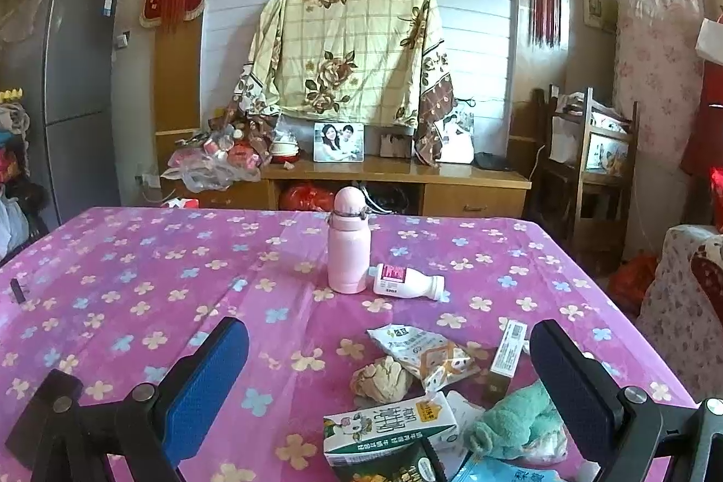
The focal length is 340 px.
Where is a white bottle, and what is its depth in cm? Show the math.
Pixel: (407, 281)
Edge pixels: (373, 278), (444, 289)
Size in the image = √((444 − 373)² + (289 − 278)²) = 72 px
Real size ≈ 11.3 cm
Depth = focal length × real size / size in the image = 340 × 11.3 / 72 = 53.4 cm
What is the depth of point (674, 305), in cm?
79.3
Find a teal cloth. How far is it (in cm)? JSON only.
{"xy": [514, 420], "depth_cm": 25.0}
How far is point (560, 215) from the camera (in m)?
1.54
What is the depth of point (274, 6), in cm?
130.9
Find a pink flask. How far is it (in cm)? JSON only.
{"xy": [347, 248], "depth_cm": 50.8}
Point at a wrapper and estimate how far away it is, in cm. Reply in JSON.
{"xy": [421, 355], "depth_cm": 38.6}
